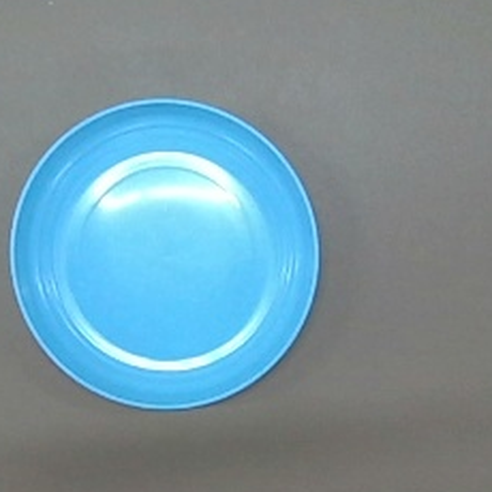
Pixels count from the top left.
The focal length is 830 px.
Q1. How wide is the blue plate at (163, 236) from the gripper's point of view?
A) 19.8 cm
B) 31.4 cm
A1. A

